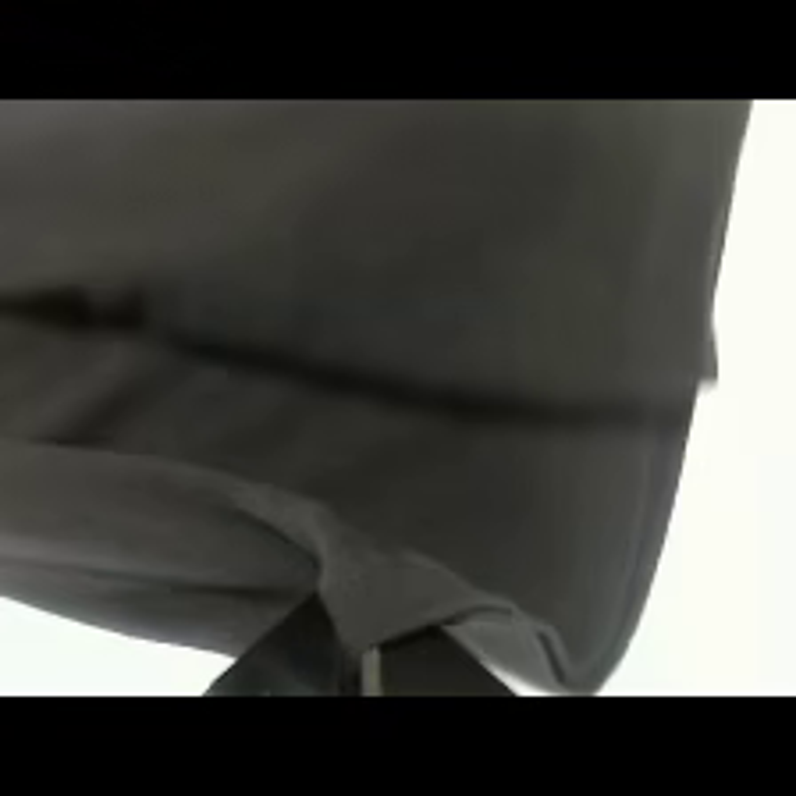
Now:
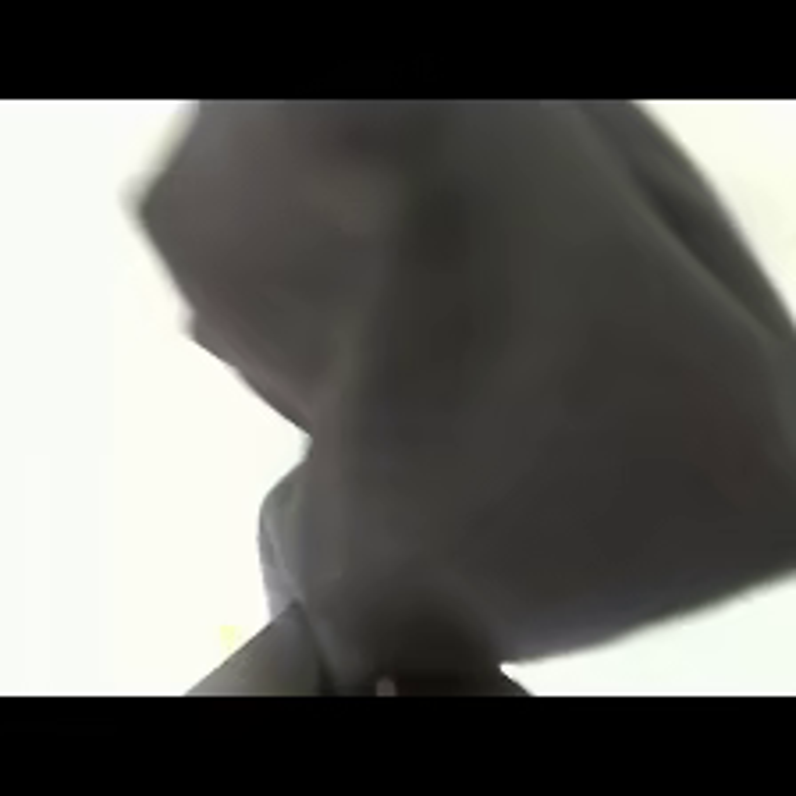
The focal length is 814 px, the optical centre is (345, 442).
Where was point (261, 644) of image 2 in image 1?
on the gripper
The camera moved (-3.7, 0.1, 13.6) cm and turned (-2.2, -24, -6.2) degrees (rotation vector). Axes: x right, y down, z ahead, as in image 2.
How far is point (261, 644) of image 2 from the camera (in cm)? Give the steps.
Match in image 1: it moves with the camera, so can't triangulate
Depth by eye: about 14.9 cm
